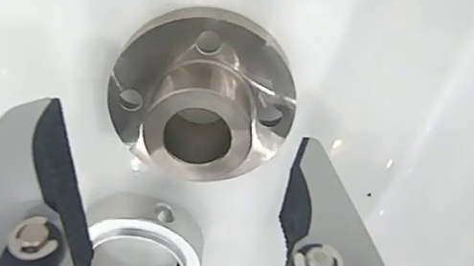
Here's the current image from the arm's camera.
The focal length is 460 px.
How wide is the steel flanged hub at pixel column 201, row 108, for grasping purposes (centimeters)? 5.1 cm
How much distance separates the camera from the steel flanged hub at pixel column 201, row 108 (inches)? 4.7 in
